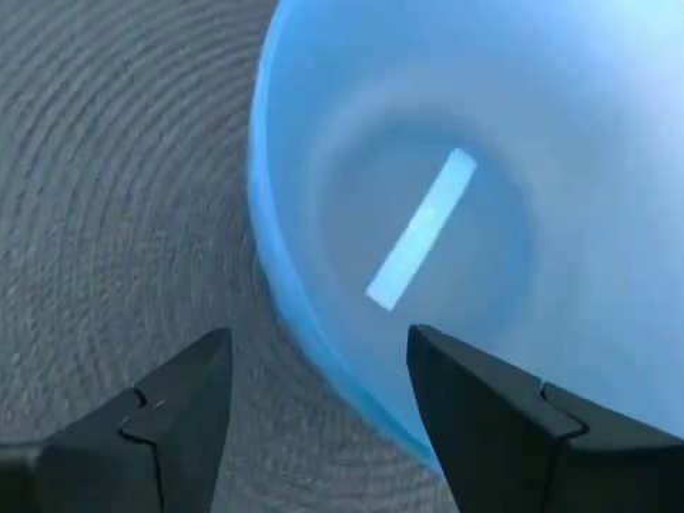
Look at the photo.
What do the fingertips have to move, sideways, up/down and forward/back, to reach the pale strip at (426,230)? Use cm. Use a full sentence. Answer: I can touch the pale strip at (426,230) with my fingertips by moving 4.8 cm to the right, 0.6 cm up and 7.4 cm forward.
